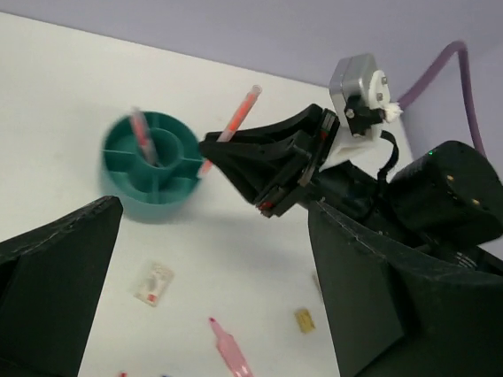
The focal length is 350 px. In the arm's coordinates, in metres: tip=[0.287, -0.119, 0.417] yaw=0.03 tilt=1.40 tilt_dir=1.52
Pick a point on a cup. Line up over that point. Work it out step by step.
Cup: at (149, 167)
Spot straight below the gripper: (107, 308)
Offset right in the image ≈ 0.015 m
Offset up in the image ≈ 0.165 m
Image right, in the arm's axes = (cos(yaw), sin(yaw)) = (cos(0.03), sin(0.03)) = (1.000, 0.030)
Image up, in the arm's axes = (-sin(yaw), cos(yaw)) = (-0.030, 1.000)
Move = offset right × image right + offset up × image up = 0.015 × (1.000, 0.030) + 0.165 × (-0.030, 1.000) = (0.010, 0.165) m
New position = tip + move = (0.287, -0.119) + (0.010, 0.165) = (0.297, 0.046) m
Distance to move = √(0.010² + 0.165²) = 0.165 m
Lined up already (within 0.02 m)? 0.165 ≥ 0.02, so no
